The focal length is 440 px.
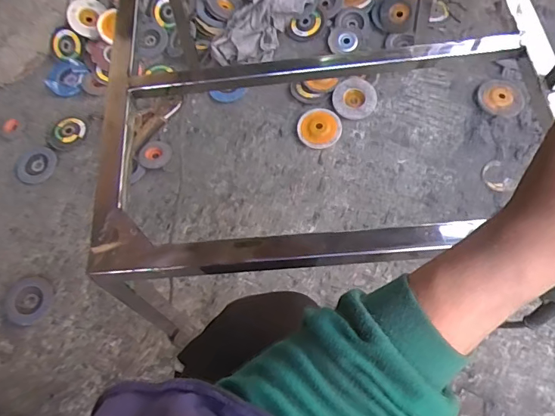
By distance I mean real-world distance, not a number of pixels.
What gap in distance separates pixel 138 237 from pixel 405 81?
2.627 feet

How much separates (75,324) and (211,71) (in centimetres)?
64.5

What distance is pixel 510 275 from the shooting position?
0.228 meters

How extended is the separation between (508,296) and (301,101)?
829 mm

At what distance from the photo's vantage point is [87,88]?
43.22 inches

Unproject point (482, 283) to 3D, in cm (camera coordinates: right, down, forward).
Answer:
(10.9, 4.0, 23.3)

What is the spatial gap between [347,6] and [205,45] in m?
0.367

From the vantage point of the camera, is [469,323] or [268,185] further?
[268,185]

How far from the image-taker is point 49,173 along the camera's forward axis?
101.5 cm

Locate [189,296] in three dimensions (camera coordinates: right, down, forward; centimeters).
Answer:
(-17.6, 17.6, 87.1)

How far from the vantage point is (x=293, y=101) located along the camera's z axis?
1005 mm

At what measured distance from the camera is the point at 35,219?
3.132 ft

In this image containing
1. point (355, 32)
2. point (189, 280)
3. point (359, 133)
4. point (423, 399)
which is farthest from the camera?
point (355, 32)

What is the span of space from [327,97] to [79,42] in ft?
2.119

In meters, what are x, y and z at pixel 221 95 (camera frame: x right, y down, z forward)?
(-0.134, -0.266, 1.034)

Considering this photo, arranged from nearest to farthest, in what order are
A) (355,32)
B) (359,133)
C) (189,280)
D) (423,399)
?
(423,399)
(189,280)
(359,133)
(355,32)

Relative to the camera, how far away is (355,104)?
980 mm

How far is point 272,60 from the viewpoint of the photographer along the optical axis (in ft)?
3.480

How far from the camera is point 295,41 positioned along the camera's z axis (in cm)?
107.7

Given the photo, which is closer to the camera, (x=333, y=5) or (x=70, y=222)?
(x=70, y=222)

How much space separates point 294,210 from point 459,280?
674 millimetres

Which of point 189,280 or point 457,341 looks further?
point 189,280

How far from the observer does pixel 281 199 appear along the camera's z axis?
3.024 ft
